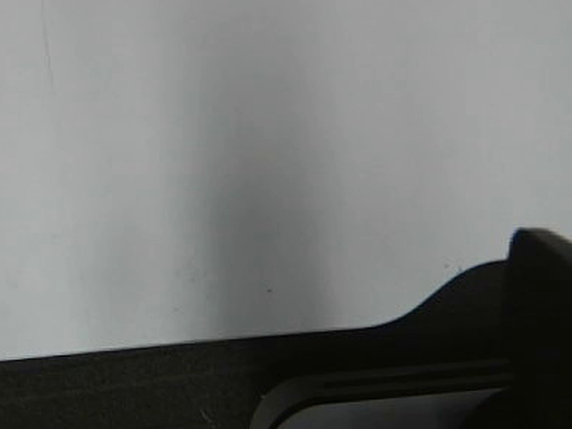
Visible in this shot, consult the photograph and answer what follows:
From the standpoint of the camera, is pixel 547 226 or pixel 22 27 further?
pixel 547 226

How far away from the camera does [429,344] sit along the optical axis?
812mm

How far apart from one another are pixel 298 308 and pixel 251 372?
645 millimetres

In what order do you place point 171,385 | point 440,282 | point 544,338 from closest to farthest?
point 544,338 < point 440,282 < point 171,385

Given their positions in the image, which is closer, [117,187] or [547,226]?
[117,187]

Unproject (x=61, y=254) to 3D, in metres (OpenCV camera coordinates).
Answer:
(-0.096, 0.017, 0.309)

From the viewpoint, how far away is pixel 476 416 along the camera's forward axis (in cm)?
66.4

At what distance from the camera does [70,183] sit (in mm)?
310

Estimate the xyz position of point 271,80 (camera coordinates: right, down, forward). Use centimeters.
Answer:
(-0.6, -6.0, 32.2)

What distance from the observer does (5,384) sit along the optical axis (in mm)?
921

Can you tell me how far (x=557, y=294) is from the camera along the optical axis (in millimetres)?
111

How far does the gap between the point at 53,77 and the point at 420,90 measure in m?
0.164

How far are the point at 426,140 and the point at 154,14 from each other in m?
0.135

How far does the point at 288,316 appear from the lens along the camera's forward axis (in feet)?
1.053

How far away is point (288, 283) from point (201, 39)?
4.52 inches

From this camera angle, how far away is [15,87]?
0.308 metres

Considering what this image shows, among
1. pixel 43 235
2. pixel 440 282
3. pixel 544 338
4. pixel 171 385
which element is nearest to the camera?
pixel 544 338

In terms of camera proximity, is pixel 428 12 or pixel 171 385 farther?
pixel 171 385

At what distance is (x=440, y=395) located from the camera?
68.7cm

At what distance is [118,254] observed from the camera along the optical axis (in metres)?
0.312

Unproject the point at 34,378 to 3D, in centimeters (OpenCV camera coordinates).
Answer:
(-31.6, 20.5, 92.2)

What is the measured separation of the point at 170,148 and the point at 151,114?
0.057ft

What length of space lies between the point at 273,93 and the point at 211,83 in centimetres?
2.8
